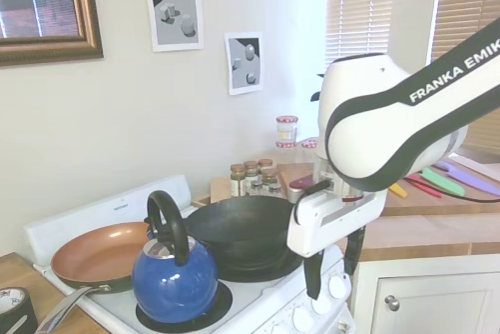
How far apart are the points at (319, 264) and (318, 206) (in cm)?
10.6
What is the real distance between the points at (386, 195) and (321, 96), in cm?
21.0
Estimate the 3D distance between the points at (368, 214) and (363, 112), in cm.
26.5
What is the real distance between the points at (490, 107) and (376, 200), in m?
0.302
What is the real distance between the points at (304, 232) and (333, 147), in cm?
14.4
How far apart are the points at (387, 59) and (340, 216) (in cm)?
21.2
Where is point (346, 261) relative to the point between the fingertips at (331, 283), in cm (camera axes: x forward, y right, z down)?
1.4, 3.0, -3.4
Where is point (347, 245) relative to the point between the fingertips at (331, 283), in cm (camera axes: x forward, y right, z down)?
0.3, 2.7, -6.2
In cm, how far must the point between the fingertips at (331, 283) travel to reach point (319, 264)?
8.5
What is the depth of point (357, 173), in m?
0.402
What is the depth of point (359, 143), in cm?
38.7
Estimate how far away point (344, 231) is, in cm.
57.7
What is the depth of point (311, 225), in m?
0.519
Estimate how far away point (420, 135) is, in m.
0.354
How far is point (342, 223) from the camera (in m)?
0.567
